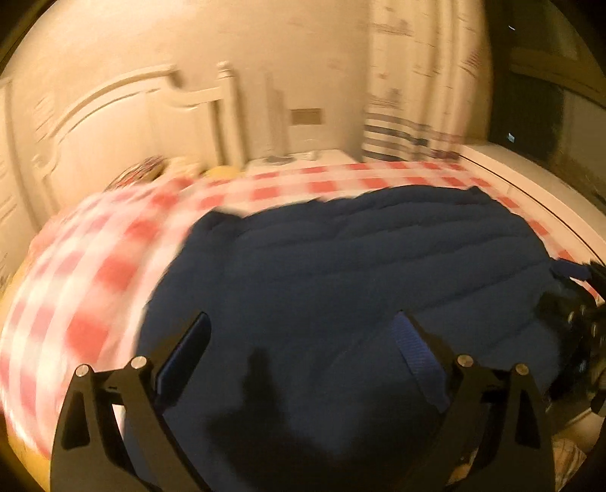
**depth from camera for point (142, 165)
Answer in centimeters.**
83.9 cm

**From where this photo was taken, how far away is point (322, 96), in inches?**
41.2 in

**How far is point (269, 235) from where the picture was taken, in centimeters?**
24.1 cm

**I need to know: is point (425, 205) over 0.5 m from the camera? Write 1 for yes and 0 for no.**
0

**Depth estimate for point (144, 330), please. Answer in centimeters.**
15.2 cm

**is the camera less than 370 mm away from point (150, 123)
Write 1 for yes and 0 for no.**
0

